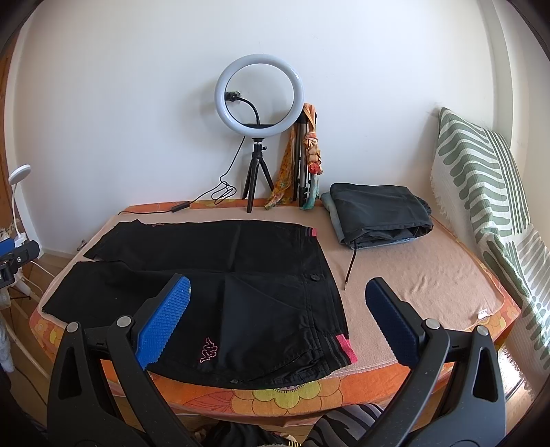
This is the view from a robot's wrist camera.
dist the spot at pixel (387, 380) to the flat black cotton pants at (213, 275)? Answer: 34.1 centimetres.
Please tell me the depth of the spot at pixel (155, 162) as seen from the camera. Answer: 66.7 centimetres.
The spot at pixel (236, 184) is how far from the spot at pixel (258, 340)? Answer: 55.3 centimetres.
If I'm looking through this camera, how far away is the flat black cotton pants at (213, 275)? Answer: 36.7 centimetres.
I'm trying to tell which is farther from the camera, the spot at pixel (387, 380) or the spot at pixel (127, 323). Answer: The spot at pixel (387, 380).
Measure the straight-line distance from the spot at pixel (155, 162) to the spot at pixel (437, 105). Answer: 112.0 centimetres.
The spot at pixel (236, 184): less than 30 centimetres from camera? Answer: No.
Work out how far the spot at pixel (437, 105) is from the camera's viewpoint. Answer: 56.6 centimetres.
